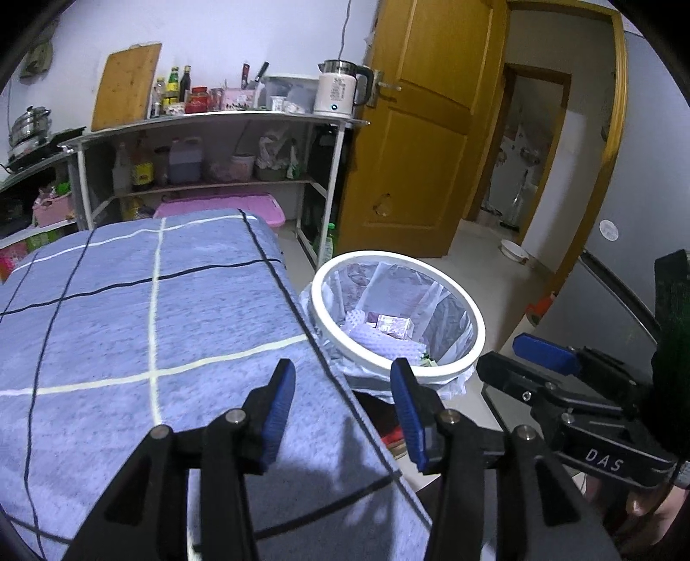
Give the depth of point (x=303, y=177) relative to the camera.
120.7 centimeters

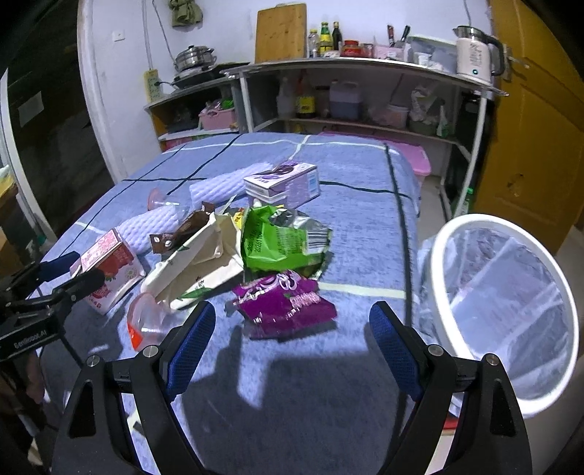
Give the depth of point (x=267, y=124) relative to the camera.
107.2 centimeters

